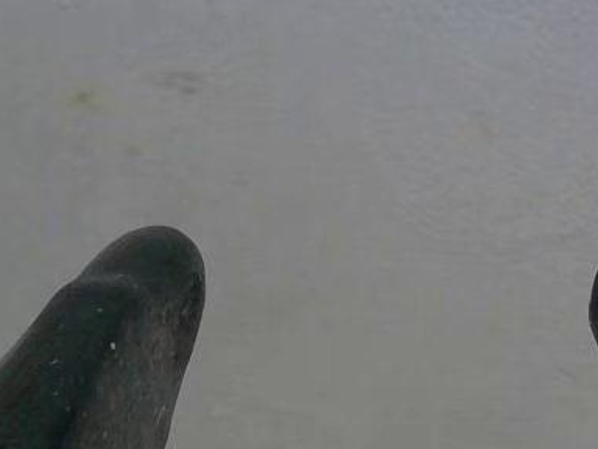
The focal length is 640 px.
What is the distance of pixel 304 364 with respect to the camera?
1.595 feet

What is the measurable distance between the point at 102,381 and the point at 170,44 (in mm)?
344

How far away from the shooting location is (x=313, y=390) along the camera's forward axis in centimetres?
49.9

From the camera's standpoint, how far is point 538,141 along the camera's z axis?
1.125 feet

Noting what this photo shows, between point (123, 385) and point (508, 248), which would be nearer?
point (123, 385)

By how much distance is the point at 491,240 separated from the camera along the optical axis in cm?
38.5

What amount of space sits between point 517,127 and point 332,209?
0.419 ft

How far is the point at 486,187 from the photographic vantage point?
0.367 metres

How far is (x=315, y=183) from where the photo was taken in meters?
0.402

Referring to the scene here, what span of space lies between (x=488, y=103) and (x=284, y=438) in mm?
339

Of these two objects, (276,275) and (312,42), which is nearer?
(312,42)

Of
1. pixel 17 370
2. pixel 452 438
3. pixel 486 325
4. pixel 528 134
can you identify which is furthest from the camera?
pixel 452 438

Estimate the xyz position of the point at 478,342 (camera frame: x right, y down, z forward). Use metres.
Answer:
(0.123, 0.081, 0.426)

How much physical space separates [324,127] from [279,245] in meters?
0.096

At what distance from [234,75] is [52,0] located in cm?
12.1

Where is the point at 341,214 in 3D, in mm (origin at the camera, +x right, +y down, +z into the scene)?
(28, -6, 408)

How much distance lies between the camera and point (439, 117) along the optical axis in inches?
13.95

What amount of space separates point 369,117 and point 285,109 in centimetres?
5.2

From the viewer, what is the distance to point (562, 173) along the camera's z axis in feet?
1.144

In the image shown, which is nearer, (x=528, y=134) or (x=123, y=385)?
(x=123, y=385)

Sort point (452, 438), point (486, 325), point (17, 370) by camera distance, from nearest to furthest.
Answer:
point (17, 370) < point (486, 325) < point (452, 438)

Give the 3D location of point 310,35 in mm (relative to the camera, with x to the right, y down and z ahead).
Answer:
(7, -106, 353)

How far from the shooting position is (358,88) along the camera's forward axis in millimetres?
360
